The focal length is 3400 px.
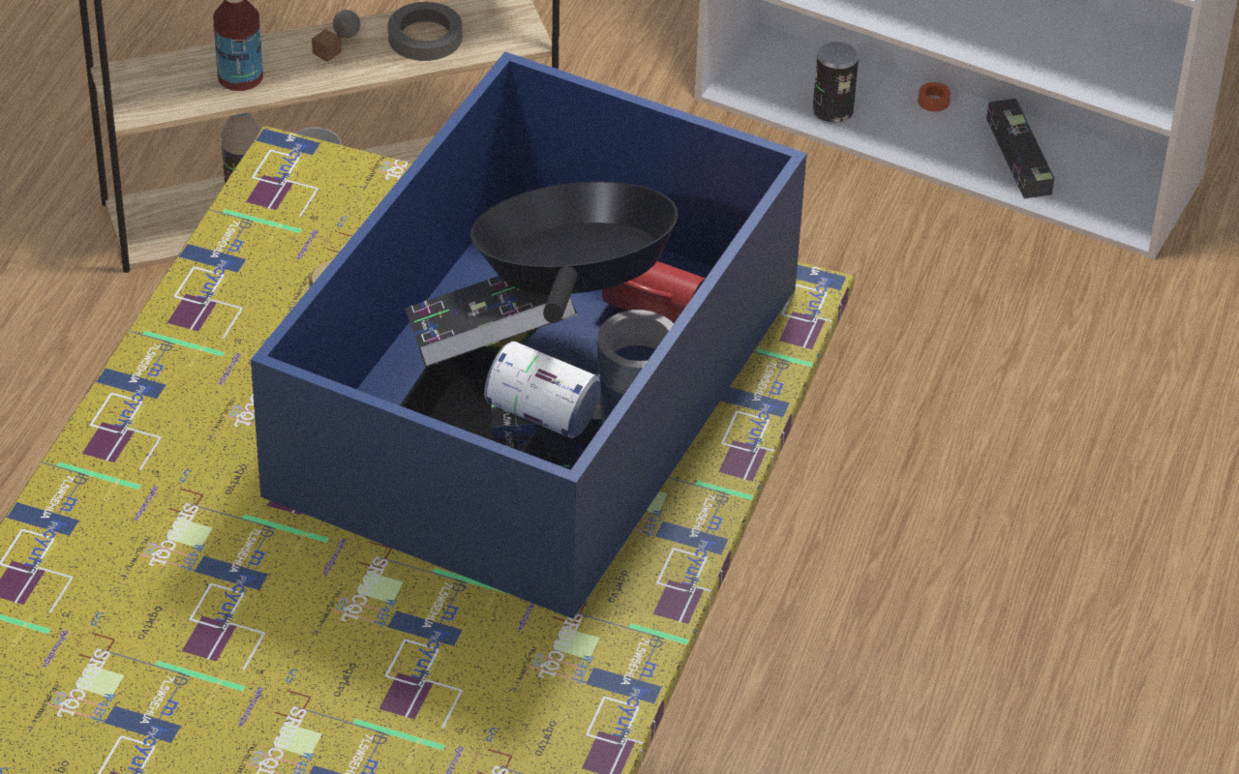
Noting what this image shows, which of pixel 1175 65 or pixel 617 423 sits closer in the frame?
pixel 617 423

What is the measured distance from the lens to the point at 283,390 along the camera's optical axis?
3729mm

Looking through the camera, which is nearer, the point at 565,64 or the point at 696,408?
the point at 696,408

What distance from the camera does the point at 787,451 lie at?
4.953m

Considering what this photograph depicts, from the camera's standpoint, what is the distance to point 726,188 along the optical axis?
406.4cm

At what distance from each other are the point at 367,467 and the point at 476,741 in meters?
0.338

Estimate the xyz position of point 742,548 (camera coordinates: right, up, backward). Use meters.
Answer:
(0.175, -0.229, -4.816)

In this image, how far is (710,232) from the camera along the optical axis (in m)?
4.125

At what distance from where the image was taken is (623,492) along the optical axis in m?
3.771

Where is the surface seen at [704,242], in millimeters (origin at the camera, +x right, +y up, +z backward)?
(103, 176, -4142)

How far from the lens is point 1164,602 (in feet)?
15.625

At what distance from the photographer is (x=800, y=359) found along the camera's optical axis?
405.6 cm

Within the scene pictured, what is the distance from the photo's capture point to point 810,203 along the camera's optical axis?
5337 millimetres

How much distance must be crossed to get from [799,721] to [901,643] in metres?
0.204

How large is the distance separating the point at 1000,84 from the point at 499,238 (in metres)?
1.720

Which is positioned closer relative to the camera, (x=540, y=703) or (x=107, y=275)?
(x=540, y=703)

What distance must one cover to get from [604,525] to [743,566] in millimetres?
1067
